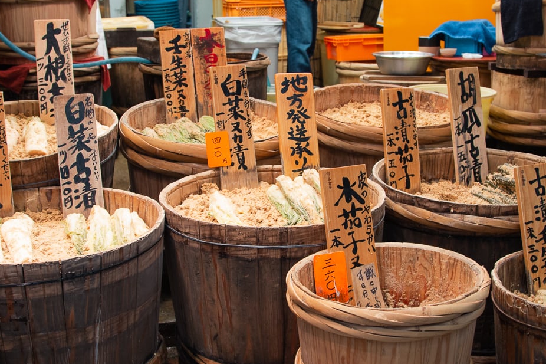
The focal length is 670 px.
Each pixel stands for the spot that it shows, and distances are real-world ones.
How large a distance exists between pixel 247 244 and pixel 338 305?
2.28 ft

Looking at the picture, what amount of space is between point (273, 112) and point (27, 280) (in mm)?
2554

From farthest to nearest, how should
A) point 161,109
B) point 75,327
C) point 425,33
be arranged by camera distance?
point 425,33, point 161,109, point 75,327

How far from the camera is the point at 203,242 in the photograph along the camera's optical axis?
2.92 meters

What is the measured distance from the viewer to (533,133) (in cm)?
640

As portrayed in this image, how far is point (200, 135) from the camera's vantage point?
13.6ft

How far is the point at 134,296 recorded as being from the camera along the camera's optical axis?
2799 millimetres

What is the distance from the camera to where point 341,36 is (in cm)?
894

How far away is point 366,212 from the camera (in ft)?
8.90

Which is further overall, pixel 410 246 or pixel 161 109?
pixel 161 109

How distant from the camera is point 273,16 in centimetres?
1033

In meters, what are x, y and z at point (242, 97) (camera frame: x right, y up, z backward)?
(-0.16, 0.46, -3.62)

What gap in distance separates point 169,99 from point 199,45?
16.5 inches

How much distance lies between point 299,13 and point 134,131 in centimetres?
482

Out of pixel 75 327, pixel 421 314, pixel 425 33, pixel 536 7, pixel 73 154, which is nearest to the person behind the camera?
pixel 421 314

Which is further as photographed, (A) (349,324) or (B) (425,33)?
(B) (425,33)

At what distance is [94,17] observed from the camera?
5.39 metres

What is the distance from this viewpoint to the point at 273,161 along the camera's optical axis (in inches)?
156

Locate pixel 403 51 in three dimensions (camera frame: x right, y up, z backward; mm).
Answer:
(1593, 1604, -8235)

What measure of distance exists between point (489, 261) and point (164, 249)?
5.15 ft

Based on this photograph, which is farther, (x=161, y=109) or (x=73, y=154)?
(x=161, y=109)

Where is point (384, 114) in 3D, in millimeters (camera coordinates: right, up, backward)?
(577, 349, -3487)

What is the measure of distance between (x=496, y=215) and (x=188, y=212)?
1448 millimetres
